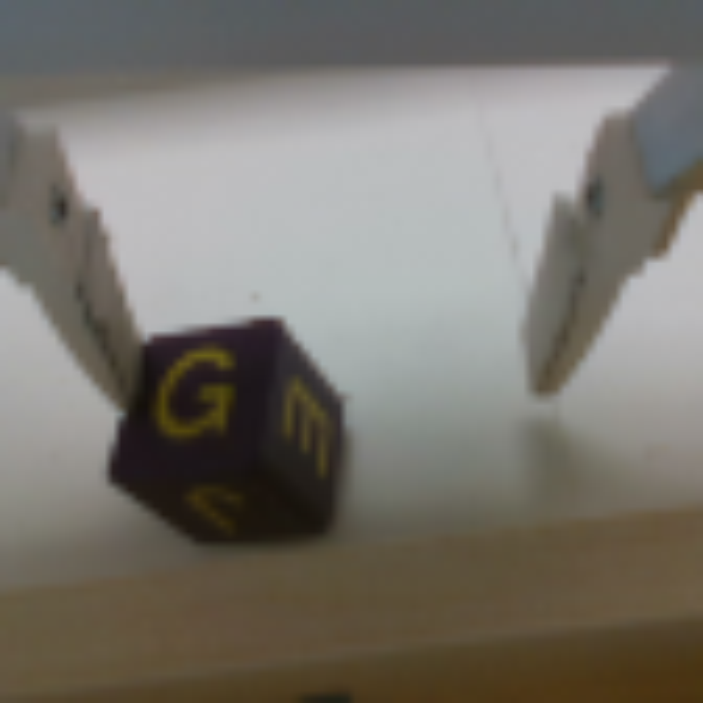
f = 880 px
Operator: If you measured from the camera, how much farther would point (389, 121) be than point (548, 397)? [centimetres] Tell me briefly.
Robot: Depth-wise, point (389, 121) exceeds point (548, 397) by 5.5 cm.
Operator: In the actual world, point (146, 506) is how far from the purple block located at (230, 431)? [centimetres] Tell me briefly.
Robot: Going straight from point (146, 506) to the purple block located at (230, 431) covers 2.7 cm.
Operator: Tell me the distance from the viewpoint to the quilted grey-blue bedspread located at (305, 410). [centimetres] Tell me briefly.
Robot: I can't answer that: there isn't a quilted grey-blue bedspread in the photo.
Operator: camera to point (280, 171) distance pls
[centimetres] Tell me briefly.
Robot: Point (280, 171) has a depth from the camera of 25.8 cm.
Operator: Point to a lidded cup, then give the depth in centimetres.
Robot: I can't see the lidded cup here.
